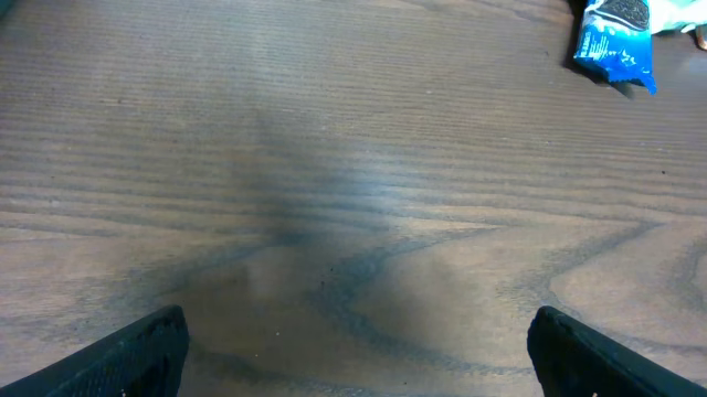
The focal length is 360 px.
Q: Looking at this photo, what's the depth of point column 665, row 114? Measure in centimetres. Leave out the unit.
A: 27.2
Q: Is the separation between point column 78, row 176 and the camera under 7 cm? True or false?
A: False
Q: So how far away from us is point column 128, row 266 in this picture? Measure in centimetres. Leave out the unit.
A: 16.6
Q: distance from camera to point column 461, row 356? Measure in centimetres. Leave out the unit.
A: 17.4
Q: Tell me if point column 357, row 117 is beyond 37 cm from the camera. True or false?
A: False
